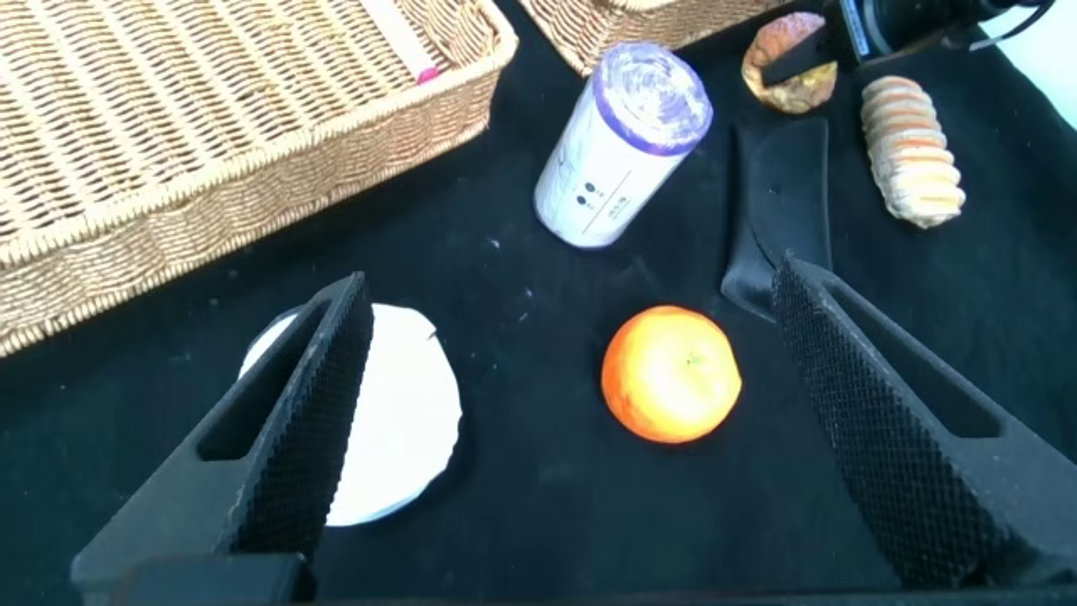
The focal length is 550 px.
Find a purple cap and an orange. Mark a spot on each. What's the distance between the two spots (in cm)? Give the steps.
Purple cap: at (652, 101), depth ≈ 26.1 cm
Orange: at (670, 376), depth ≈ 28.1 cm
Gap in the image plane ≈ 13.6 cm
Depth gap = 28.1 − 26.1 = 2.0 cm
Distance = √(gap in the image plane² + depth gap²) = √(13.6² + 2.0²) = 13.7 cm
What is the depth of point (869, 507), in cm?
9.3
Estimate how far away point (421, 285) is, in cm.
31.1
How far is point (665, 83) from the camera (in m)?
0.268
